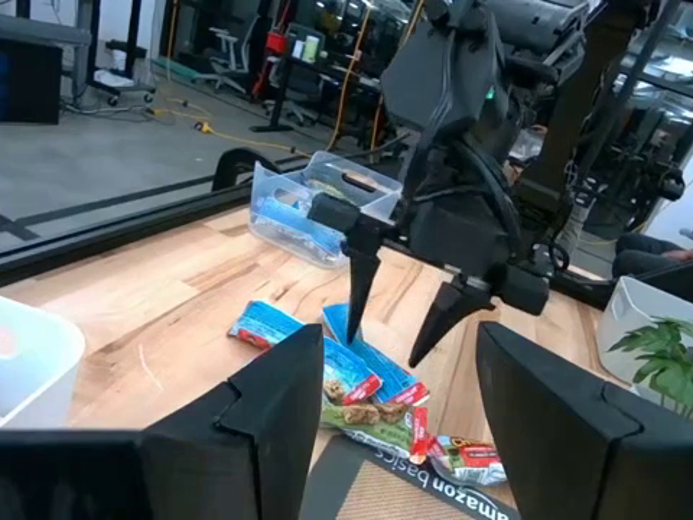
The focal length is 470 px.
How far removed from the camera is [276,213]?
1.832 feet

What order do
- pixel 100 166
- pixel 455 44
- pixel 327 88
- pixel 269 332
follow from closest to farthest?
pixel 455 44
pixel 269 332
pixel 100 166
pixel 327 88

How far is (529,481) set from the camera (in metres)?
0.079

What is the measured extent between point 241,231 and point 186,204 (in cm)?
7.0

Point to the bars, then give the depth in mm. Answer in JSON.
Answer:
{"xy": [358, 379], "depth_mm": 341}

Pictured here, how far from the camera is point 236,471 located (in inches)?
2.08

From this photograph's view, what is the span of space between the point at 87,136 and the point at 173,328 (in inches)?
134.85

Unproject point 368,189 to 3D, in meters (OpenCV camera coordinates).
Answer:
(0.034, -0.106, 0.707)

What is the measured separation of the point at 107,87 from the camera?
3.822m

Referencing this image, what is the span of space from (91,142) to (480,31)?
11.341 feet

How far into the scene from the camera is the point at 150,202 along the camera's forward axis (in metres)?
2.630

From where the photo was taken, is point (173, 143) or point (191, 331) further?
point (173, 143)

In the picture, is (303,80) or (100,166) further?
(303,80)

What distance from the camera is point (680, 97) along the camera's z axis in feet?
12.527

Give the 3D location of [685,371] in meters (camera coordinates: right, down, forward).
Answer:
(0.224, 0.074, 0.299)

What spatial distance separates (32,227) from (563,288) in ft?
7.113

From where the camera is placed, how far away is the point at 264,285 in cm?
46.7

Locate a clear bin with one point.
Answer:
[277,215]

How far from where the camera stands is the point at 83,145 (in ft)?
10.028
